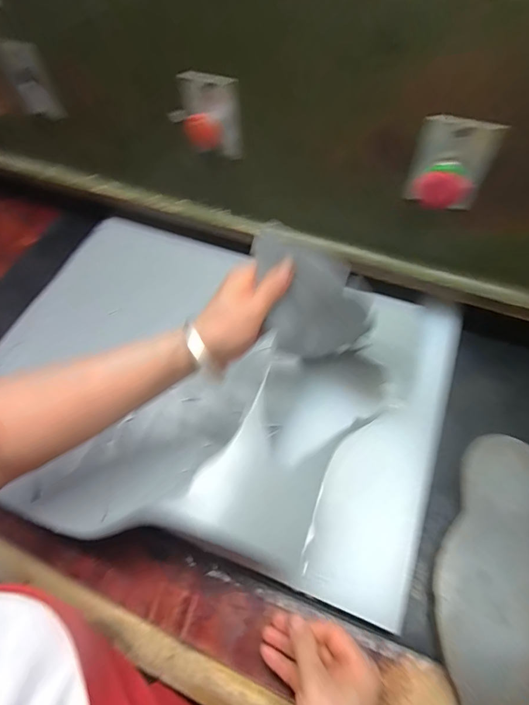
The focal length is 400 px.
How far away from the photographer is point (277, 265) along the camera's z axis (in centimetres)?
34.6

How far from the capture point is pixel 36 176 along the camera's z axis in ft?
2.15

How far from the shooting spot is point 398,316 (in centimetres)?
53.0

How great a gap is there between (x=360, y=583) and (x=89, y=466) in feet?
1.06

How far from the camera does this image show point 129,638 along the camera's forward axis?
1.274 ft

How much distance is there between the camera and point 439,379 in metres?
0.48

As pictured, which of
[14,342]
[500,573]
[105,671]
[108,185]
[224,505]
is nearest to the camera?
[105,671]

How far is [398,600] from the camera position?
0.39 metres

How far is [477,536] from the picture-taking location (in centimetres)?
40.8

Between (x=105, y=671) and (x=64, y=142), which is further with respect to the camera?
(x=64, y=142)

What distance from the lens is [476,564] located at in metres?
0.40

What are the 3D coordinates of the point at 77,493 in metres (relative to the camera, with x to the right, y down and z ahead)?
(-0.206, 0.155, 0.436)

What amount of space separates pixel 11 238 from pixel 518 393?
85.9 cm

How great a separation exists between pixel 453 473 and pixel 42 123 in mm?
741

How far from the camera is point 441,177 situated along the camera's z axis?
386 mm

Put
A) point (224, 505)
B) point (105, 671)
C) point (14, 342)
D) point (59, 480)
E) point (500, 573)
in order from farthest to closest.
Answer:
point (14, 342) → point (59, 480) → point (500, 573) → point (224, 505) → point (105, 671)

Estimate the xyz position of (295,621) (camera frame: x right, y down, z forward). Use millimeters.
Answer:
(28, 237, 350)

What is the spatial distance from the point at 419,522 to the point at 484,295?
0.28 m

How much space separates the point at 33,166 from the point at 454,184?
2.111 feet

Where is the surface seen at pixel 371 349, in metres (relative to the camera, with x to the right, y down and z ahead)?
(0.123, -0.004, 0.456)

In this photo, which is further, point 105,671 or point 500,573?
point 500,573

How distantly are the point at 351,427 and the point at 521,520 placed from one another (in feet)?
0.67

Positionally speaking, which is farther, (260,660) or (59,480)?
(59,480)
